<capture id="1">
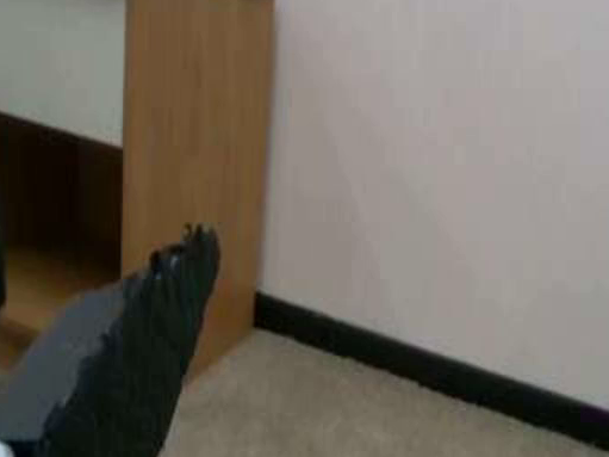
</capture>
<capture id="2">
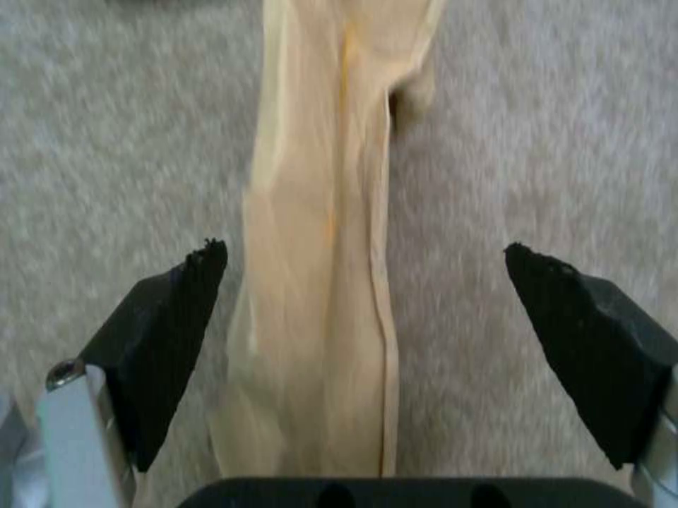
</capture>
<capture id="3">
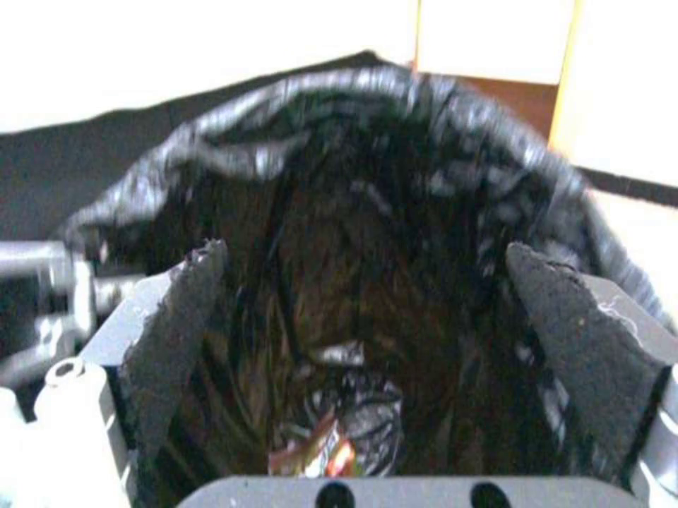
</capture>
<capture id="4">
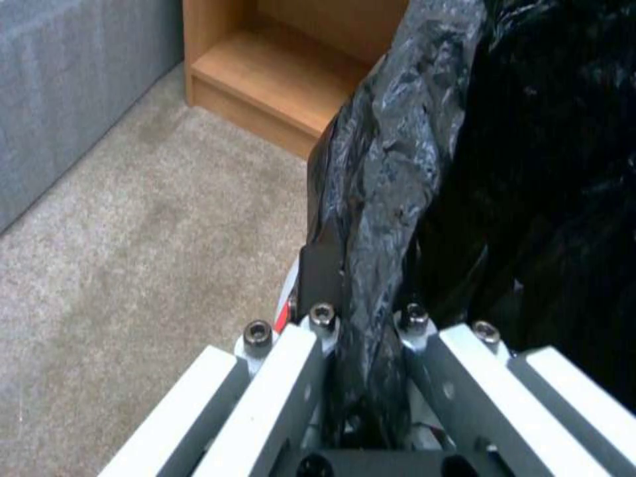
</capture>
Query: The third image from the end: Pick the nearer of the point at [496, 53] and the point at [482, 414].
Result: The point at [482, 414]
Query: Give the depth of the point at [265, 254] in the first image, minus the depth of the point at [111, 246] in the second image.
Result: 91 cm
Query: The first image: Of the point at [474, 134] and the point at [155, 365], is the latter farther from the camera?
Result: No
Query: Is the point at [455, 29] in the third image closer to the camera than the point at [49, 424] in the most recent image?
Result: No
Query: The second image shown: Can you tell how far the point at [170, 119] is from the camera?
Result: Approx. 16 cm
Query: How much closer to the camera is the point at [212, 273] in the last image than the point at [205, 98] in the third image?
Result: 14 cm
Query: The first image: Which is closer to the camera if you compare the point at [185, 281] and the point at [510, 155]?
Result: The point at [185, 281]
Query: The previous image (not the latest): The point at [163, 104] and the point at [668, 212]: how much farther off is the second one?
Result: Approx. 36 cm
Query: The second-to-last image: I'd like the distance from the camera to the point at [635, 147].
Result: Approx. 96 cm
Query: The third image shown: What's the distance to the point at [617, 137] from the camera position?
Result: Approx. 98 cm
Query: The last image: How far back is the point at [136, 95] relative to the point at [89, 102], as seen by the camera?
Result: Approx. 10 cm
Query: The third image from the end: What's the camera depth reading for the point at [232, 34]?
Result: Approx. 18 cm
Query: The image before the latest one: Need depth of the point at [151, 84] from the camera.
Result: Approx. 53 cm
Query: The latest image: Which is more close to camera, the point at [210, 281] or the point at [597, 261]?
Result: The point at [597, 261]
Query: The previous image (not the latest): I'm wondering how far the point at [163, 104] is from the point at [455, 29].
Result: Approx. 72 cm
